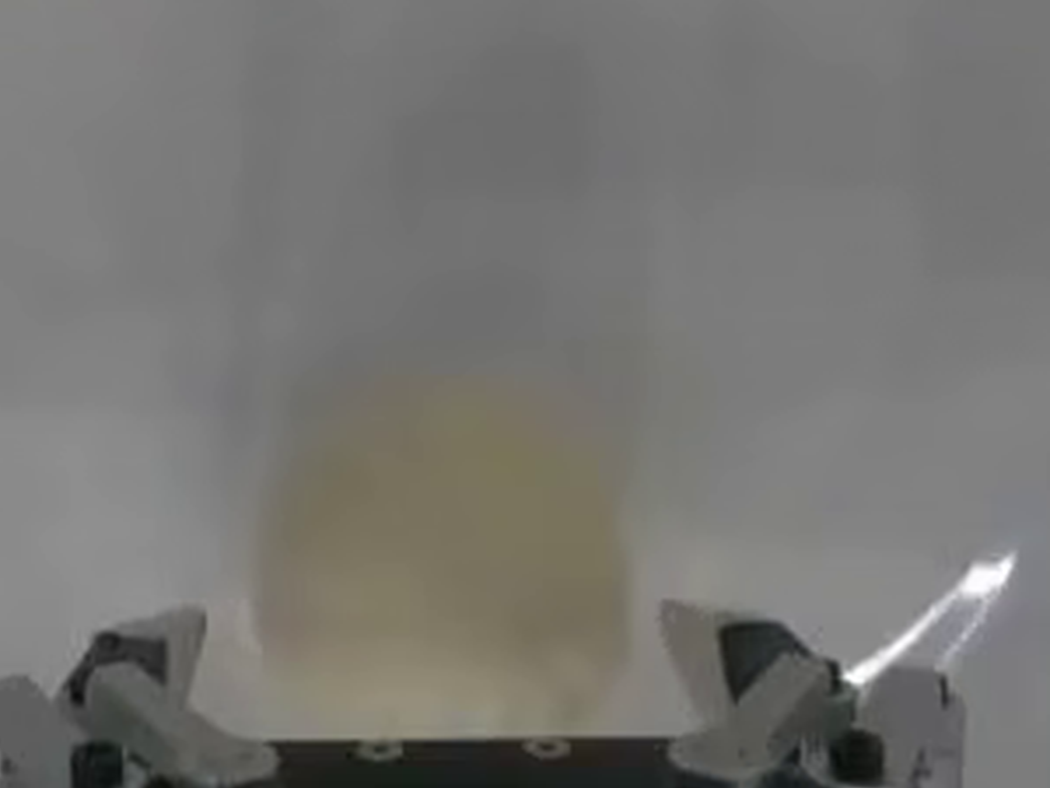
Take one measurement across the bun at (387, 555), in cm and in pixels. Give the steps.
True size ~ 8.1 cm
Edges: (257, 555), (624, 555)
Size in the image = 624 - 257 = 367 px
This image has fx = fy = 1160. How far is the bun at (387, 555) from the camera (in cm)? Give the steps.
Distance = focal length * true size / size in the image = 1160 * 8.1 / 367 = 25.6 cm
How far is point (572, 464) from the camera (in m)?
0.253
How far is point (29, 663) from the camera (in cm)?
23.6
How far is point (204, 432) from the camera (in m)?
0.238
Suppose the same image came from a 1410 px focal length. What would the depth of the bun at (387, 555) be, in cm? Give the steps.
Distance = focal length * true size / size in the image = 1410 * 8.1 / 367 = 31.1 cm
